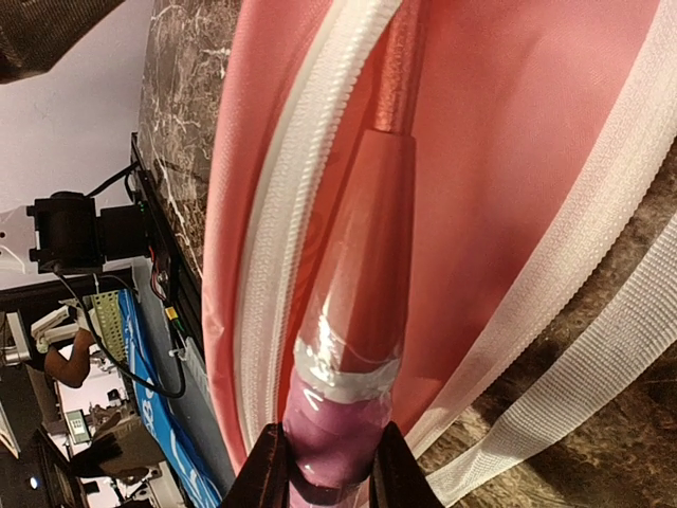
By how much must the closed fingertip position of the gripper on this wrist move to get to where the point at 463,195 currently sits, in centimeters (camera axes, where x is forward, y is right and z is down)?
(0.0, 3.7, -6.8)

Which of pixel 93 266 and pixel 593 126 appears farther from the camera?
pixel 93 266

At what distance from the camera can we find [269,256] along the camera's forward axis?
0.08 meters

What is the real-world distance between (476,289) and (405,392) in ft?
0.15

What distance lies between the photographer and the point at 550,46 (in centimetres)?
6.6

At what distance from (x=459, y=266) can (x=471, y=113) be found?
4.3 cm

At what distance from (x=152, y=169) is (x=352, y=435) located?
414mm

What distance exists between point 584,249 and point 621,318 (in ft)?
0.06

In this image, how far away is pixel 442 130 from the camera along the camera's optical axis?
0.310 feet

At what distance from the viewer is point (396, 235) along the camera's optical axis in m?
0.06

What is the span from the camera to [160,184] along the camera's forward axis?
36.9 centimetres

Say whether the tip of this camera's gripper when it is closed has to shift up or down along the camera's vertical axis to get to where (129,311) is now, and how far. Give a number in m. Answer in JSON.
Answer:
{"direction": "down", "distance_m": 0.057}

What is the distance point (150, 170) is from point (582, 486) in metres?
0.47

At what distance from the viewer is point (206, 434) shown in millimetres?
371

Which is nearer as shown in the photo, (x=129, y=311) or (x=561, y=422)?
(x=561, y=422)

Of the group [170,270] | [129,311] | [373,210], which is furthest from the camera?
[129,311]

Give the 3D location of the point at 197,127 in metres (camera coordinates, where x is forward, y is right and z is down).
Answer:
(0.252, -0.100, -0.096)

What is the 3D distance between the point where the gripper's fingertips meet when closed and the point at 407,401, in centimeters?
3.5

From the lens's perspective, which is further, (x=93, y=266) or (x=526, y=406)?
(x=93, y=266)

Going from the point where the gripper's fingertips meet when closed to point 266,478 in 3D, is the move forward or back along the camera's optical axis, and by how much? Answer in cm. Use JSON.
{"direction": "back", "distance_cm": 2.8}

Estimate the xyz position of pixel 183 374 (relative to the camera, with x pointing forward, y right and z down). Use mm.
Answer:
(382, -168, 138)

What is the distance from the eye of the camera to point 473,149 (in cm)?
8.9

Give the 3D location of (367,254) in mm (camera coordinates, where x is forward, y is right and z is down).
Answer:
(63, 7, 0)

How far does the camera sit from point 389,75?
2.33 inches

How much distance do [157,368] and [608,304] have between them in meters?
0.65

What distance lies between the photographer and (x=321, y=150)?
0.223 feet

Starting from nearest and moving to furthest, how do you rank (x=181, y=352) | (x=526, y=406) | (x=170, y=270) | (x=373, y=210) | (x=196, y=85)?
(x=373, y=210) < (x=526, y=406) < (x=196, y=85) < (x=170, y=270) < (x=181, y=352)
